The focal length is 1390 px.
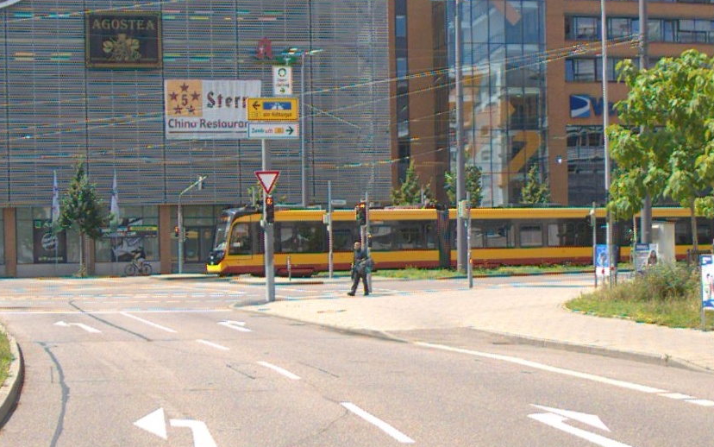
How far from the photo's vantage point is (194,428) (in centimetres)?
1251

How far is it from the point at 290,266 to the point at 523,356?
39.3 metres

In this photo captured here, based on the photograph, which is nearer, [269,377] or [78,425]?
[78,425]

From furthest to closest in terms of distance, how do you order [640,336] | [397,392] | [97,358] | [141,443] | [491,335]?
[491,335], [640,336], [97,358], [397,392], [141,443]

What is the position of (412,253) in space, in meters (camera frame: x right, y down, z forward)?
(2.98, 1.51, 74.32)

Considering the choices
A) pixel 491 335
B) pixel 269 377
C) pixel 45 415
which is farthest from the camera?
pixel 491 335

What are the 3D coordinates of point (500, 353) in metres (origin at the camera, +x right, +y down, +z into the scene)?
(2.31, 2.00, 22.51)

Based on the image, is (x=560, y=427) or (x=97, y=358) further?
(x=97, y=358)

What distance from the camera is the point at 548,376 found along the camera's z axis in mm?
17905

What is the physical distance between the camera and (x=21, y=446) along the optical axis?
441 inches

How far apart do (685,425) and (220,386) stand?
6.21 m

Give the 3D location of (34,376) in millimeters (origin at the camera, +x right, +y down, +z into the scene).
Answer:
(-4197, 1901, 18030)

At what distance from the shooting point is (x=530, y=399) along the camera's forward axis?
1509 centimetres

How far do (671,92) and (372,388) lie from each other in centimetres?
1997

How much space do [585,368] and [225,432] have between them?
27.5ft

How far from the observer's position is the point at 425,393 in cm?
1587

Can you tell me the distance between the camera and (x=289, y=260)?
70.9 metres

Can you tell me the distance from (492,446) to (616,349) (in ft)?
34.8

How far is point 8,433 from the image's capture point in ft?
39.6

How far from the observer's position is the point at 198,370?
745 inches

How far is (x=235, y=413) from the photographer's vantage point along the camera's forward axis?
1365 centimetres

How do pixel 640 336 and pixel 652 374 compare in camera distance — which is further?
pixel 640 336

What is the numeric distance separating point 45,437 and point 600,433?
190 inches
